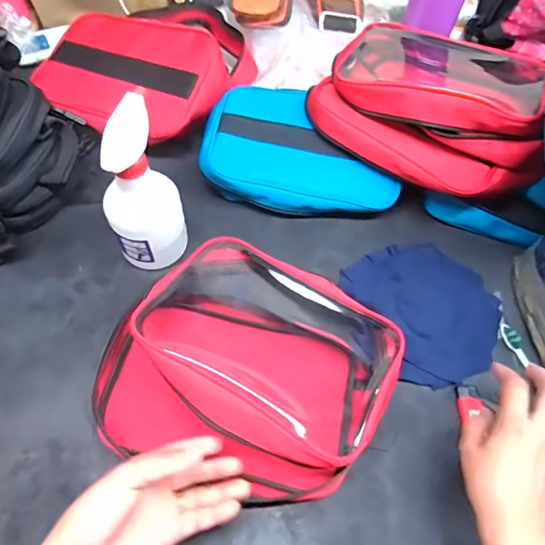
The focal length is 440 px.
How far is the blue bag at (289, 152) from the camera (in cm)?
57.7
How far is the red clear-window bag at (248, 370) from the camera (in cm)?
43.4
